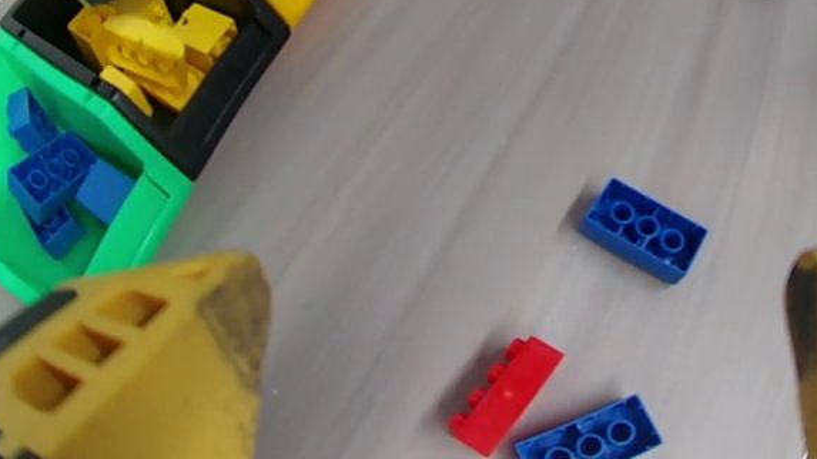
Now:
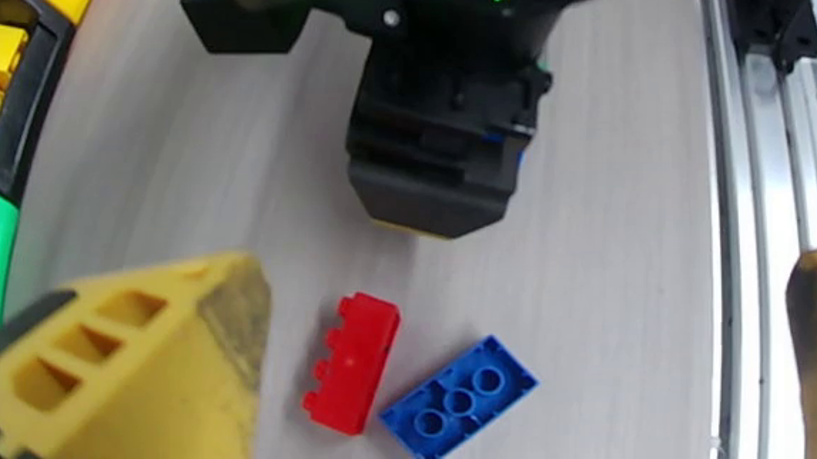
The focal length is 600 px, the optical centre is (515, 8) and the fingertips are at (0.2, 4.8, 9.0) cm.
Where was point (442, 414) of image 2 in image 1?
[572, 453]
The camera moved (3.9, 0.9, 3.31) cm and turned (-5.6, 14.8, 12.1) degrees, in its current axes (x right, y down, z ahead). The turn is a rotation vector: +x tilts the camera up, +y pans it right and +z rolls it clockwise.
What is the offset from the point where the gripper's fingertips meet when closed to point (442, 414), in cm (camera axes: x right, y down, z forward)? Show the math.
In image 1: (572, 453)
Lens distortion: too large to triangulate
Depth by eye ~ 20.4 cm
Right of the camera ~ -3.1 cm
Down from the camera ~ 17.1 cm
From the fingertips = (right, down, depth) - fingertips = (-3.1, 17.1, 20.4) - (0.2, 4.8, 9.0) = (-3.3, 12.3, 11.4) cm
Between the fingers? no
